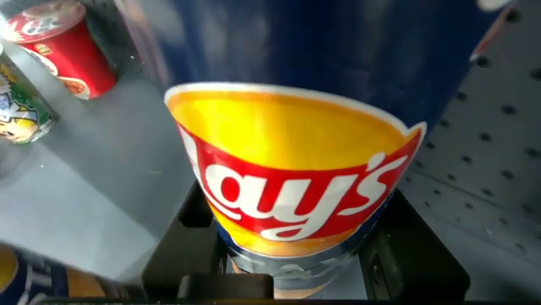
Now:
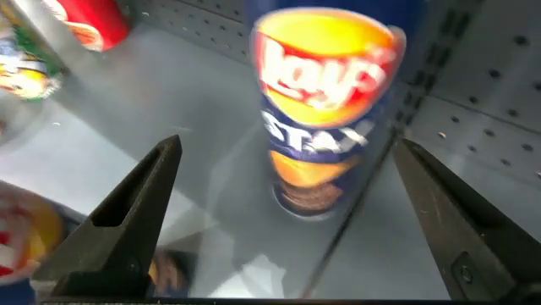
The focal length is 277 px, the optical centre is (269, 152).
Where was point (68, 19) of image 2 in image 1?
[59, 75]
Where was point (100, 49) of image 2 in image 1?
[87, 98]
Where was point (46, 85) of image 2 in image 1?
[35, 131]
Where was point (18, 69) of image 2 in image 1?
[10, 119]
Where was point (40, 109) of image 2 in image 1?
[29, 152]
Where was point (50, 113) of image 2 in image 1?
[37, 155]
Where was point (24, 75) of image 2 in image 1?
[15, 123]
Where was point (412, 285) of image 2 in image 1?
out of view
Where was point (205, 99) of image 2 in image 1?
[178, 145]
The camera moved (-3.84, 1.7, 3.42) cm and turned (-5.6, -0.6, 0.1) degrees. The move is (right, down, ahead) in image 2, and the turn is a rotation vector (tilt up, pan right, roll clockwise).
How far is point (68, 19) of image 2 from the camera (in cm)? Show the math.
Match in image 1: (59, 75)
Lens distortion: small
With the camera's turn undone = (59, 75) rotated by (5.6, 0.6, -0.1) degrees = (57, 46)
Parallax in y = 46 - 19 = 27 px
Pixels from centre = 46 - 152 = -106 px
Depth = (focal length × move down - pixels from centre × move ahead) / parallax = (277 × 1.7 - (-106) × 3.42) / 27 = (470.9 - (-362.52)) / 27 = 833.42 / 27 = 30.9 cm
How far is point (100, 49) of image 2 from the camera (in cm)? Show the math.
Match in image 1: (87, 98)
Lens distortion: small
With the camera's turn undone = (87, 98) rotated by (5.6, 0.6, -0.1) degrees = (87, 70)
Parallax in y = 70 - 49 = 21 px
Pixels from centre = 70 - 152 = -82 px
Depth = (focal length × move down - pixels from centre × move ahead) / parallax = (277 × 1.7 - (-82) × 3.42) / 21 = (470.9 - (-280.44)) / 21 = 751.34 / 21 = 35.8 cm
